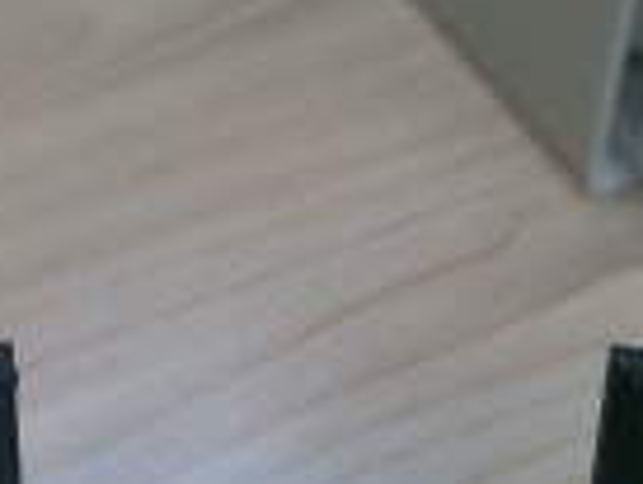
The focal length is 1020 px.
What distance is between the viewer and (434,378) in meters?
0.18

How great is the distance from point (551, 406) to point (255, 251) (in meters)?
0.06

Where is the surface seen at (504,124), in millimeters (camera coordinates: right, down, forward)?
(37, -24, 223)

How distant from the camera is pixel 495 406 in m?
0.18

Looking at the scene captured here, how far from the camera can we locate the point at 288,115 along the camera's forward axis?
21.8cm

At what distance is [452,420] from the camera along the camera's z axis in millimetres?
173

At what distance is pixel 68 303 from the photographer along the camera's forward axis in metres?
0.18

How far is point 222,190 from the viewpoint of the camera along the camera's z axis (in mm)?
202

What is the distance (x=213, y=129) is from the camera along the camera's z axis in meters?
0.21

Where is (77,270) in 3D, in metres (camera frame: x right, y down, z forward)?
(-0.045, 0.005, 0.185)

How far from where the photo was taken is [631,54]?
0.20 meters

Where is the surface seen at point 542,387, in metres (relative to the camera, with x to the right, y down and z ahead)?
(0.038, 0.026, 0.180)

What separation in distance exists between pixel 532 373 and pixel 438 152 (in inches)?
2.15

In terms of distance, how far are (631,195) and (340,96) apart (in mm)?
63

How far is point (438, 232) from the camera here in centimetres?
20.1

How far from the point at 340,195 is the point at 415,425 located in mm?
53

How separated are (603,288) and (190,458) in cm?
8.5

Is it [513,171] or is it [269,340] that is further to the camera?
[513,171]

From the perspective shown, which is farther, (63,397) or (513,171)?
(513,171)
